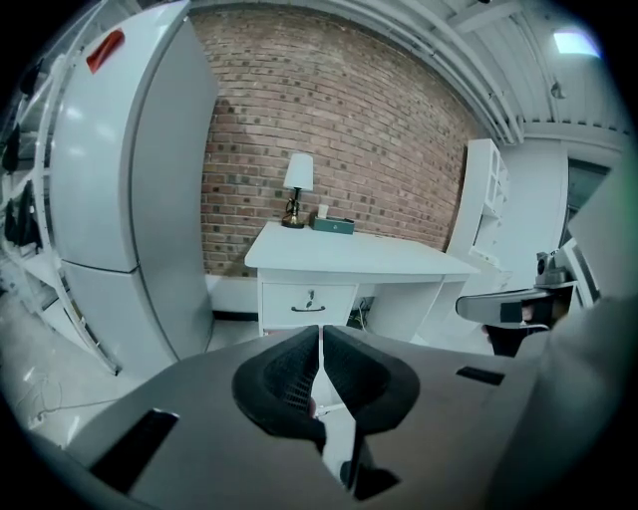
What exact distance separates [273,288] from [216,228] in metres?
0.701

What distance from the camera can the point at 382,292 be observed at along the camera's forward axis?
115.6cm

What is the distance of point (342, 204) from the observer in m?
1.020

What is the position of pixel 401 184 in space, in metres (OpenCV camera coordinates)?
(0.665, -0.553, 1.088)

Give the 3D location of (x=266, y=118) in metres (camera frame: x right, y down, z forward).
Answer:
(-0.323, -0.810, 0.699)

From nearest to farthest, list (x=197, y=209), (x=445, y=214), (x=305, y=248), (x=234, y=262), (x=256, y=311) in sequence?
(x=305, y=248), (x=197, y=209), (x=234, y=262), (x=256, y=311), (x=445, y=214)

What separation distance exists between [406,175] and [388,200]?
11.23 inches

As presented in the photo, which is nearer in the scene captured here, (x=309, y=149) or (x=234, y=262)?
(x=309, y=149)

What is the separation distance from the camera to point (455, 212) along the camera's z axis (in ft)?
4.555

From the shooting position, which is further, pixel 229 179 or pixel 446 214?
pixel 446 214

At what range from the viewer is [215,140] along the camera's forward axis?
0.665m

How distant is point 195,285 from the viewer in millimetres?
724

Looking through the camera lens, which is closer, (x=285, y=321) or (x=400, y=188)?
(x=285, y=321)

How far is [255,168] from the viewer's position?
79.7 cm

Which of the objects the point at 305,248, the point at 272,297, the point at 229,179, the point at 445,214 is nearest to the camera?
the point at 272,297

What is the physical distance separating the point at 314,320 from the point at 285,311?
121mm

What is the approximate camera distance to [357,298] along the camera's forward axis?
47.66 inches

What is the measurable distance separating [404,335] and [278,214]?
115.9 cm

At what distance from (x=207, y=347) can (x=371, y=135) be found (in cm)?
183.9

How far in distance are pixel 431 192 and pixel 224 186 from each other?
1.705 metres

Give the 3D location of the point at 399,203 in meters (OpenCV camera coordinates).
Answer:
(0.660, -0.403, 1.140)

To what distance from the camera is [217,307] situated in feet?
3.204

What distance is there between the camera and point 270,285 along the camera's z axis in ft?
1.470
